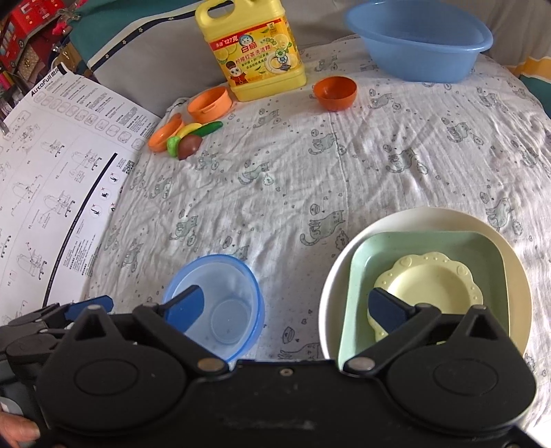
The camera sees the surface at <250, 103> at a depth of 17.4 in.
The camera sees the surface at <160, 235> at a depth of 13.5 in.
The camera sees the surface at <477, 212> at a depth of 8.1 in.
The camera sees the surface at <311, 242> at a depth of 10.1 in.
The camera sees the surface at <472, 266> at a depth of 7.0 in.
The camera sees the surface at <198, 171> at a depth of 15.4 in.
